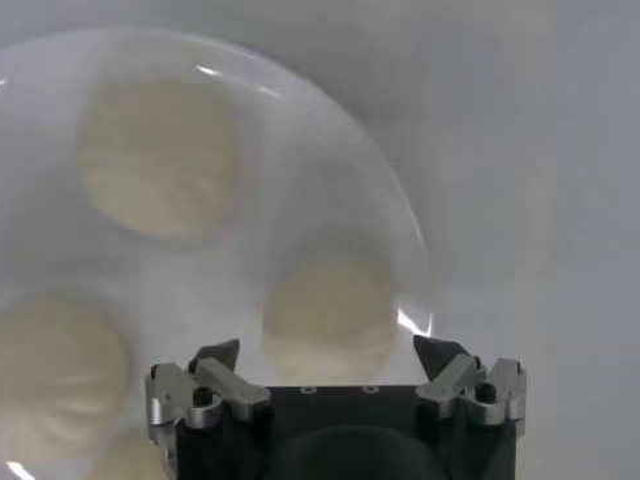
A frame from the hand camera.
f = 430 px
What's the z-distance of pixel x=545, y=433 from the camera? Maybe 12.5 inches.
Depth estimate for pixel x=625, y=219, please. Its depth is about 12.8 inches.
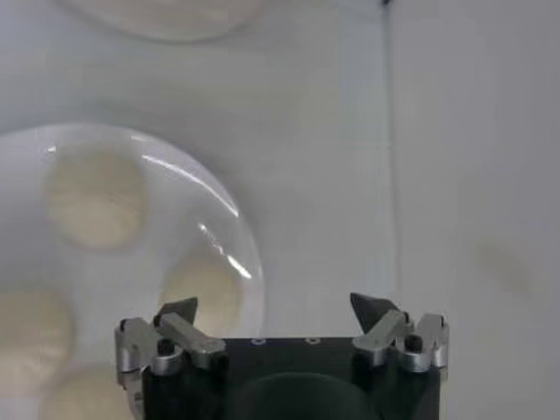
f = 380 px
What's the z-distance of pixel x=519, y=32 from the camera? Maybe 15.8 inches.
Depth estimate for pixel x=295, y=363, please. Its depth is about 5.7 inches.
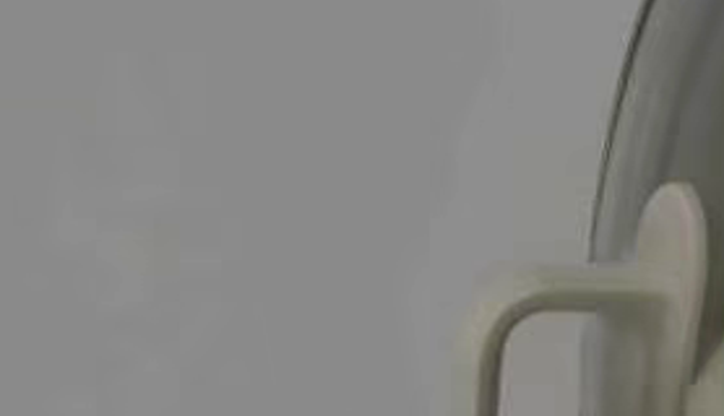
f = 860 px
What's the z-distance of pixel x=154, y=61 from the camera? Maybe 19.3 inches.
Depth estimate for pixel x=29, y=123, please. Its depth is about 19.5 inches.
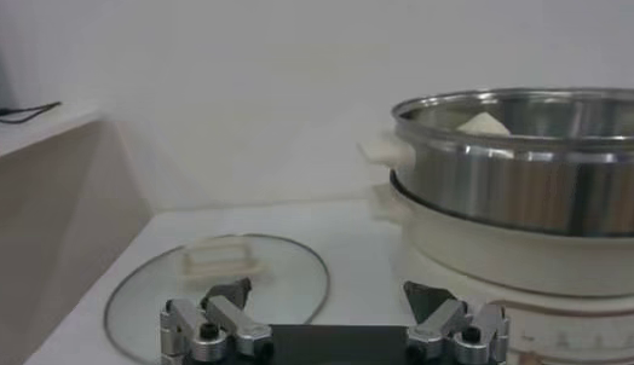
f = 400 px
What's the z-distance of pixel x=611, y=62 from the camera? Maybe 27.3 inches.
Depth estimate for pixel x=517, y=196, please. Its depth is about 12.0 inches.
